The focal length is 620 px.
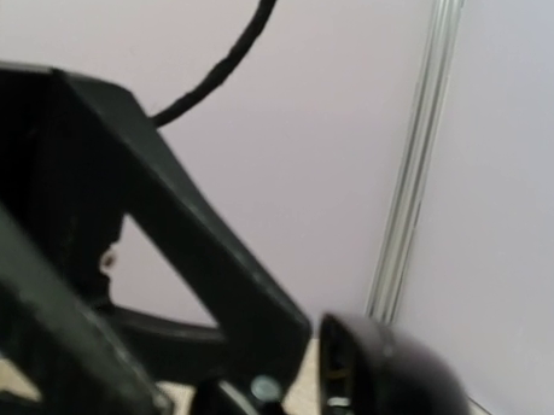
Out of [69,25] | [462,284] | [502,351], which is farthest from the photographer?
[462,284]

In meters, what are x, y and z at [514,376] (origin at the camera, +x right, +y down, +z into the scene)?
(0.311, 0.218, 0.763)

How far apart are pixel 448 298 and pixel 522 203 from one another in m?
0.19

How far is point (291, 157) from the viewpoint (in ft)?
2.74

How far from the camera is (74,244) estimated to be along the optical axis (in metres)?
0.13

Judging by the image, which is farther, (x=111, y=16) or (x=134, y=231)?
(x=134, y=231)

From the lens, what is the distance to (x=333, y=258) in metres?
0.93

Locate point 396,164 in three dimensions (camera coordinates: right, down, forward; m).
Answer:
(0.182, -0.065, 0.931)

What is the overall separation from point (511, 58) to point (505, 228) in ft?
0.74

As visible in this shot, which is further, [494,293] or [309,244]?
[309,244]

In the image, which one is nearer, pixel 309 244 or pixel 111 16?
pixel 111 16

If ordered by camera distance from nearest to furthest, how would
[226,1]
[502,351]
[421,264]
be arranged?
[226,1], [502,351], [421,264]

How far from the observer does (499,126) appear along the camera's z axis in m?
0.81

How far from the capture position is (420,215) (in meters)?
0.94

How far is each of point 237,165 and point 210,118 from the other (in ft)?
0.25

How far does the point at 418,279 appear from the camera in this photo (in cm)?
93.8

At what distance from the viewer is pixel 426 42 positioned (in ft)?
2.91

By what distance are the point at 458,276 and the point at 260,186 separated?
1.020ft

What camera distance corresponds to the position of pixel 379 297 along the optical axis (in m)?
0.98

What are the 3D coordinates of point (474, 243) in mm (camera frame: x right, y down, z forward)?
(275, 48, 838)

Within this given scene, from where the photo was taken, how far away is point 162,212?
11.6 cm

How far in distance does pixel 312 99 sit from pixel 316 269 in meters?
0.26

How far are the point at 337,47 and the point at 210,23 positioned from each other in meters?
0.19
